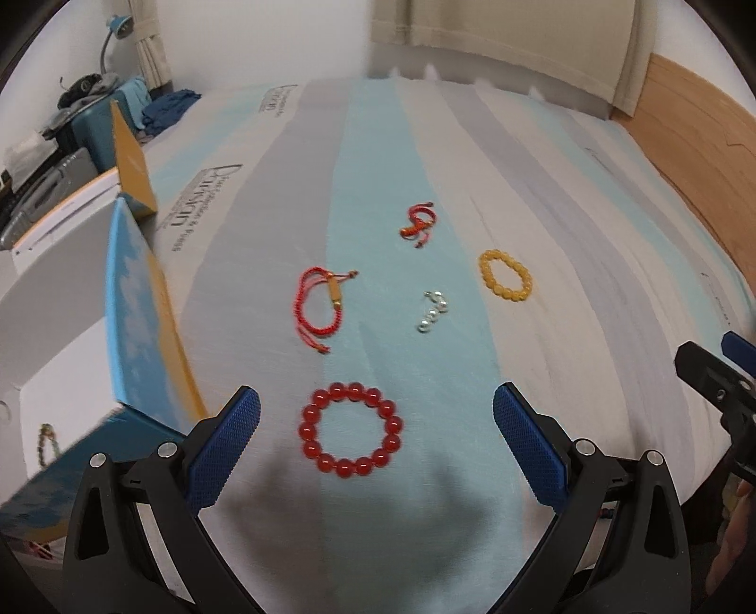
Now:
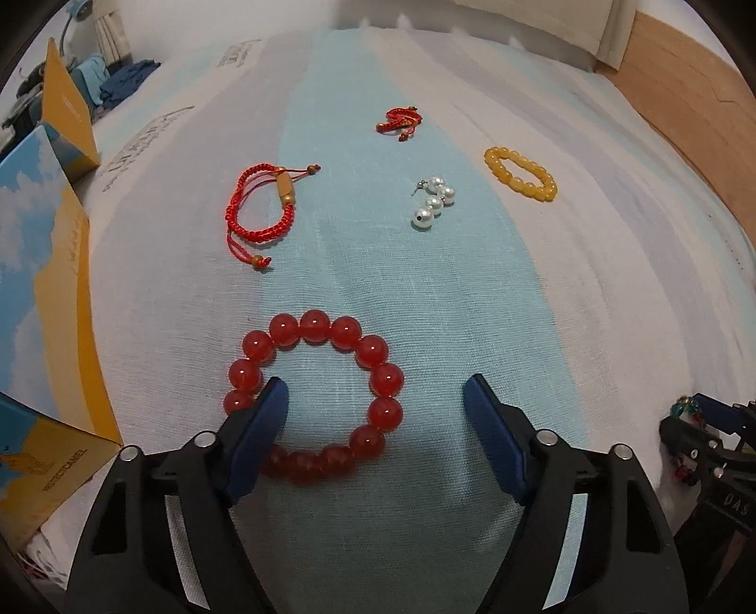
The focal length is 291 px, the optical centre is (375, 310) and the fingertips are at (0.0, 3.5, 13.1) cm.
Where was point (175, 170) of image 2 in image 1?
[241, 249]
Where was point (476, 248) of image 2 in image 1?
[459, 347]
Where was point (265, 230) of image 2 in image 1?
[324, 328]
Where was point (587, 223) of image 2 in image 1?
[552, 317]
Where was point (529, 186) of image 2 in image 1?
[507, 291]
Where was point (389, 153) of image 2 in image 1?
[408, 259]
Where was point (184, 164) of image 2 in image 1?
[248, 244]
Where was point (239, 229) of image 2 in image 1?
[305, 323]
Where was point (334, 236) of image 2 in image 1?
[368, 335]
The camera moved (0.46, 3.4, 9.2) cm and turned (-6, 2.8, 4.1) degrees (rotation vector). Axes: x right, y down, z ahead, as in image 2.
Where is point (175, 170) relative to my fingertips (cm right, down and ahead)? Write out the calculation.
Match in image 1: (241, 249)
Lens distortion: too large to triangulate
Depth ≈ 18.7 cm
Right of the camera ≈ -17.5 cm
Down from the camera ≈ -12.2 cm
From the fingertips = (right, down, depth) - fingertips = (-17.5, -12.2, 18.7) - (0.0, 3.5, 13.1) = (-17.5, -15.7, 5.6) cm
Between the fingers? no
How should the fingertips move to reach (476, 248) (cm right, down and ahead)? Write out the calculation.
Match in image 1: (459, 347)
Lens distortion: too large to triangulate
Depth ≈ 14.8 cm
Right of the camera ≈ 5.5 cm
Down from the camera ≈ -3.3 cm
From the fingertips = (right, down, depth) - fingertips = (5.5, -3.3, 14.8) - (0.0, 3.5, 13.1) = (5.5, -6.8, 1.7) cm
Between the fingers? no
